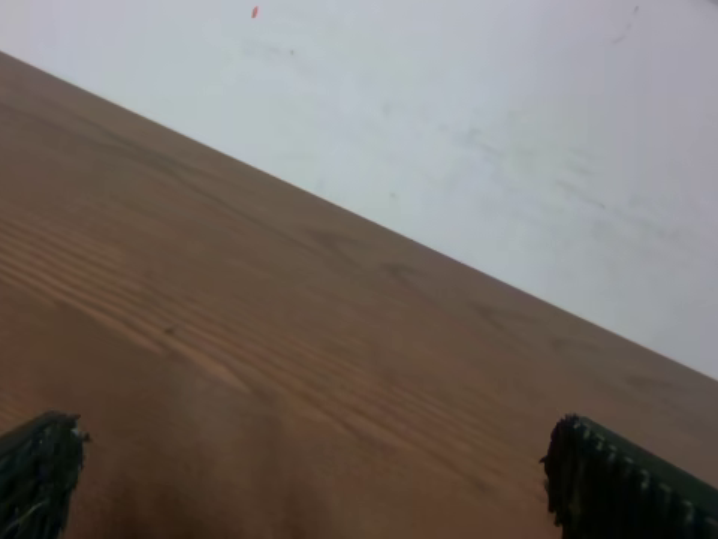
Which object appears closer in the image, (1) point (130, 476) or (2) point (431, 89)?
(1) point (130, 476)

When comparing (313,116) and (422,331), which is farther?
(313,116)

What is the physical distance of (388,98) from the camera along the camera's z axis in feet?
1.821

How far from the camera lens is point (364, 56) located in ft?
1.764

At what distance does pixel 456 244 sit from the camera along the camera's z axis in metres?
0.631

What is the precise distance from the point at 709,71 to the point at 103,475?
2.133 ft

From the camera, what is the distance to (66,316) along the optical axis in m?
0.296

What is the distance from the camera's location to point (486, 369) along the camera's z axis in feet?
1.521

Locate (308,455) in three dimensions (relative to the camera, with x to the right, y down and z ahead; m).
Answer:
(-0.031, 0.114, 0.294)

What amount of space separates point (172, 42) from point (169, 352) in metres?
0.403

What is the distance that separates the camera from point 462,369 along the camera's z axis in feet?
1.463

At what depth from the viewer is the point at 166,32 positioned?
0.538 metres

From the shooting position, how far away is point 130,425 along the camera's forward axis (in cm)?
25.7

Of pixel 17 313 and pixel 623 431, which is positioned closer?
pixel 17 313

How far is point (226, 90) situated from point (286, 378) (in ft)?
1.243

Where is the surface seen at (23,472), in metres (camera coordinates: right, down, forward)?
(-0.054, 0.033, 0.074)

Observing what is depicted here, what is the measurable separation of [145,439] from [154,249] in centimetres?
18.2
